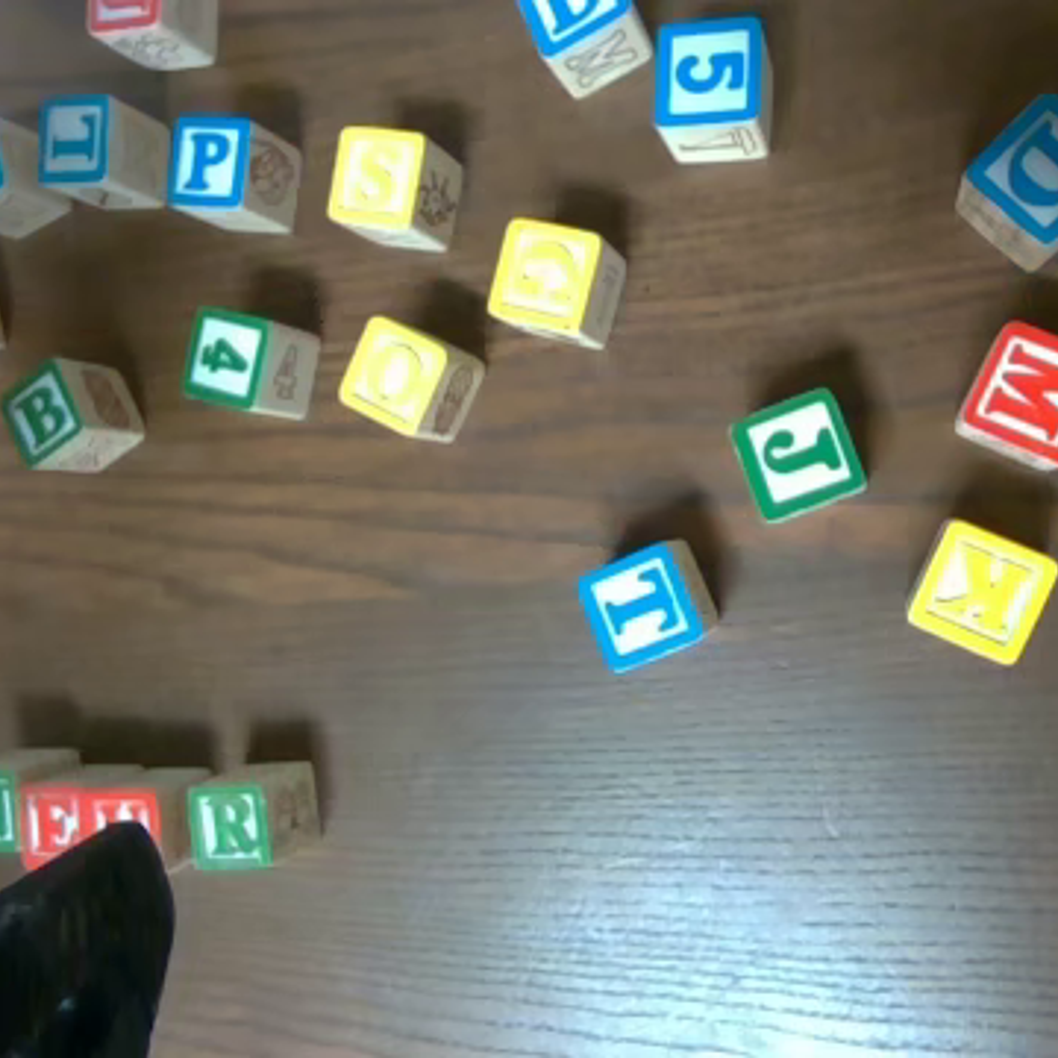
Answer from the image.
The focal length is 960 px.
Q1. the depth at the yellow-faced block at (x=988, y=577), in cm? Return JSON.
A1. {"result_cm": 25.0}

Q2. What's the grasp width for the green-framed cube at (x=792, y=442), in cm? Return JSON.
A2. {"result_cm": 2.9}

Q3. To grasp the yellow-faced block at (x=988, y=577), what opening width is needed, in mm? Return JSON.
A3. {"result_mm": 30}

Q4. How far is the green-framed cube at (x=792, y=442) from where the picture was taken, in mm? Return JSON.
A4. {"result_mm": 264}

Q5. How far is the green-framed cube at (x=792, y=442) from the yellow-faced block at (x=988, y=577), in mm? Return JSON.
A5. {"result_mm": 63}

